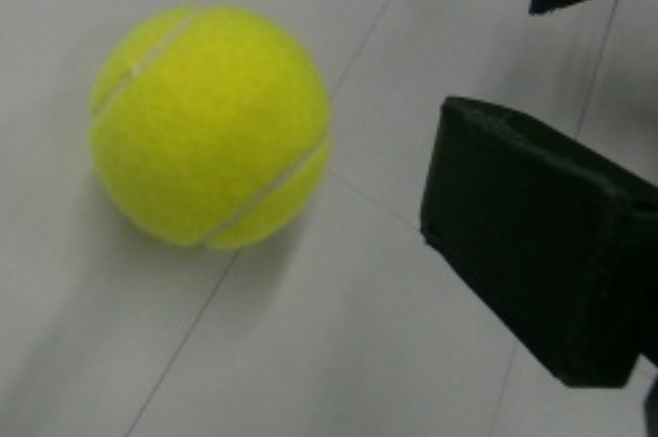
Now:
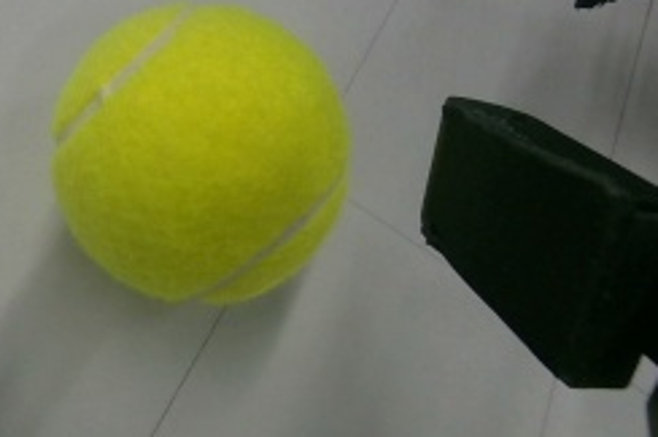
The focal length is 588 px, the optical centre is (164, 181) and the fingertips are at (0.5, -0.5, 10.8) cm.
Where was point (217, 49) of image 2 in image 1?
[222, 36]
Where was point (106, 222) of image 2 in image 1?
[135, 171]
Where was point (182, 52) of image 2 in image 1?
[194, 38]
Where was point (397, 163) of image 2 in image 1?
[381, 148]
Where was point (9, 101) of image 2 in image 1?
[47, 93]
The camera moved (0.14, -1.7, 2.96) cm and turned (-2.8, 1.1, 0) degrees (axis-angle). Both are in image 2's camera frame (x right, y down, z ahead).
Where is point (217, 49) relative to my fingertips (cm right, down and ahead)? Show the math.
Same point in image 1: (222, 36)
Lens distortion: small
With the camera's turn undone = (222, 36) rotated by (2.8, -1.1, 0) degrees = (211, 5)
Parallax in y = 5 - 49 = -44 px
Pixels from centre = 5 - 181 = -176 px
Depth = (focal length * move down - pixels from centre * move ahead) / parallax = (588 * (-1.7) - (-176) * 2.96) / (-44) = (-999.6 - (-520.96)) / (-44) = -478.64 / (-44) = 10.9 cm
Right of the camera = (x - centre x) * depth / focal length = (217 - 164) * 10.9 / 588 = 1.0 cm
Down from the camera = (y - centre y) * depth / focal length = (49 - 181) * 10.9 / 588 = -2.4 cm
From the fingertips = (right, down, depth) - fingertips = (1.0, -2.4, 10.9) - (0.5, -0.5, 10.8) = (0.5, -1.9, 0.1) cm
Is that point where the fingertips would close? no
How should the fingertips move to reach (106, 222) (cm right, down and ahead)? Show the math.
Same point in image 1: (135, 171)
Lens distortion: small
With the camera's turn undone = (135, 171) rotated by (2.8, -1.1, 0) degrees = (124, 142)
Parallax in y = 142 - 222 = -80 px
Pixels from centre = 142 - 181 = -39 px
Depth = (focal length * move down - pixels from centre * move ahead) / parallax = (588 * (-1.7) - (-39) * 2.96) / (-80) = (-999.6 - (-115.44)) / (-80) = -884.16 / (-80) = 11.1 cm
Right of the camera = (x - centre x) * depth / focal length = (106 - 164) * 11.1 / 588 = -1.1 cm
Down from the camera = (y - centre y) * depth / focal length = (222 - 181) * 11.1 / 588 = 0.8 cm
From the fingertips = (right, down, depth) - fingertips = (-1.1, 0.8, 11.1) - (0.5, -0.5, 10.8) = (-1.6, 1.3, 0.3) cm
Is that point where the fingertips would close? maybe
